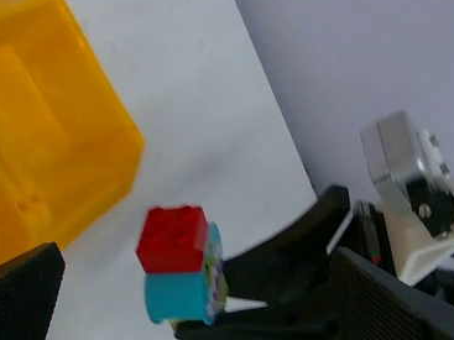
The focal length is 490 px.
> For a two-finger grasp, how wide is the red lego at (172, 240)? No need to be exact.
3 centimeters
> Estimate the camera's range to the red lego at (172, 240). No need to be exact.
25 centimeters
